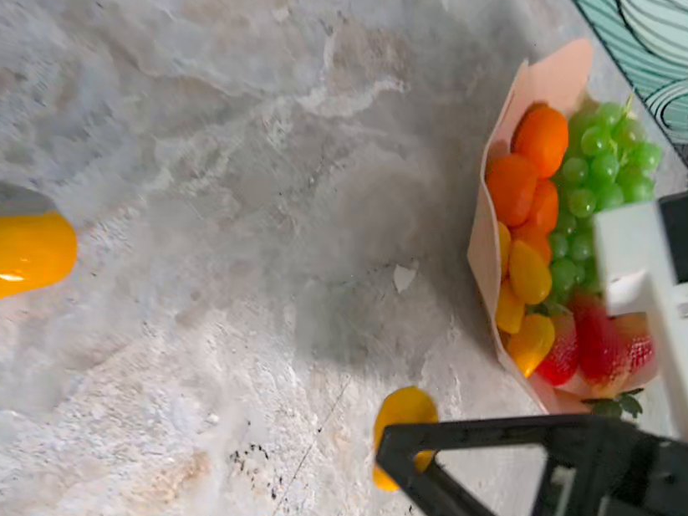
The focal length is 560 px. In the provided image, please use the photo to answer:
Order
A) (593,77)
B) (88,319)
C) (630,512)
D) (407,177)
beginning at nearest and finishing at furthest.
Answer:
(630,512), (88,319), (407,177), (593,77)

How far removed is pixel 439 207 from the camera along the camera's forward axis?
368 mm

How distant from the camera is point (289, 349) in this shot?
0.274 meters

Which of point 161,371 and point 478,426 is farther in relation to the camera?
point 161,371

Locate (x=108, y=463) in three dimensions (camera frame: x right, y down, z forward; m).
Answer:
(-0.088, 0.074, 0.211)

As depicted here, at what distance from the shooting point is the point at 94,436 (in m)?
0.209

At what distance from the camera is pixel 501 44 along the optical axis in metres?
0.446

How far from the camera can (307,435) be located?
273 millimetres

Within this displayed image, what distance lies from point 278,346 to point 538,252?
189mm

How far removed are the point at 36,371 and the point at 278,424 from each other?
0.105 meters

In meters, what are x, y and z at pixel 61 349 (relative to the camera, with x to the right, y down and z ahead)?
(-0.101, 0.032, 0.208)

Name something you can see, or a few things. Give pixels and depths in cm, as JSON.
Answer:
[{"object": "peach-pink fruit bowl", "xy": [552, 69], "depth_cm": 37.9}]

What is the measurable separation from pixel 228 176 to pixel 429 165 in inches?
5.84

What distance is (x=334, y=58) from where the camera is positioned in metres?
0.323

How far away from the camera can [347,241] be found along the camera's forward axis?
31.0 centimetres

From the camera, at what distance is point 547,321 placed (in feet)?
1.125

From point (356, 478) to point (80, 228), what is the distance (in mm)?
174

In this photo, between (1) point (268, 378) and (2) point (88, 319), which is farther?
(1) point (268, 378)
